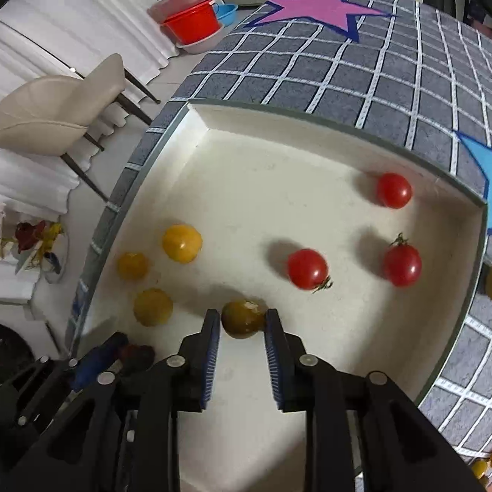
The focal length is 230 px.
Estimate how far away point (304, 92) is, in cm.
14.8
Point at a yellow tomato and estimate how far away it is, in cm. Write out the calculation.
Pixel: (181, 241)
Edge pixels: (164, 234), (199, 251)
Size in the image = √((199 − 164)² + (251 − 234)²) = 39 px
Actual size ≈ 2.4 cm
Depth = focal length × actual size ÷ size in the image = 230 × 2.4 ÷ 39 = 14.2 cm
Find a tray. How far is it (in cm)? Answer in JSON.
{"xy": [265, 181], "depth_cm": 14.5}
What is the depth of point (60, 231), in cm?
112.4
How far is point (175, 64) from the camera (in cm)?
106.6
